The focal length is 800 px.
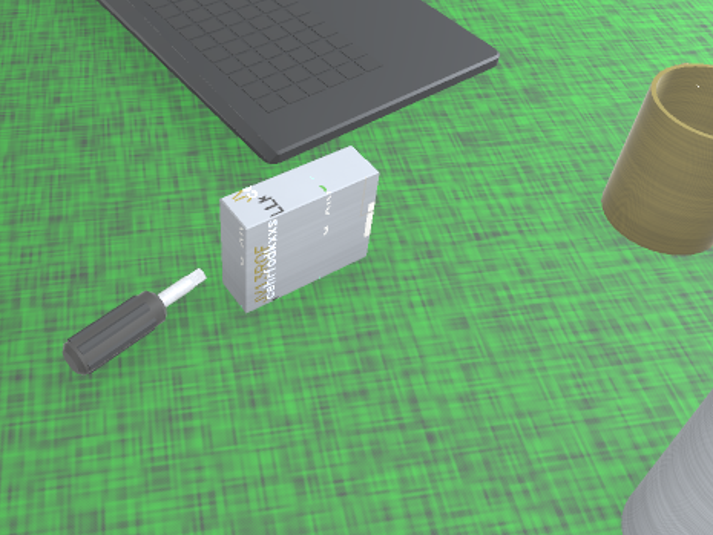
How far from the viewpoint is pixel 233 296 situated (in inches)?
18.98

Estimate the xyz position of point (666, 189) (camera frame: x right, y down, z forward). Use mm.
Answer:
(189, -48, 512)

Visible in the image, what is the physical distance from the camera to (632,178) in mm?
529

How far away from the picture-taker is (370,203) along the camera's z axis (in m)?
0.479

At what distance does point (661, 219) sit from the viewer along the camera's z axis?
1.729 ft

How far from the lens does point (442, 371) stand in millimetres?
463

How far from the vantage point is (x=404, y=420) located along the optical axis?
43.9 centimetres

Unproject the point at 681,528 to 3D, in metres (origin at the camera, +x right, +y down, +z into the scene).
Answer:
(0.139, 0.112, 0.362)

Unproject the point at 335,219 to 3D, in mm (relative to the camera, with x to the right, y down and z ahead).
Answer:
(-13, -28, 468)

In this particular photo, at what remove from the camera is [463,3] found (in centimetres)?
73.8

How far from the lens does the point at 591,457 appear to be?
43.7cm

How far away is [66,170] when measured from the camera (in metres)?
0.543
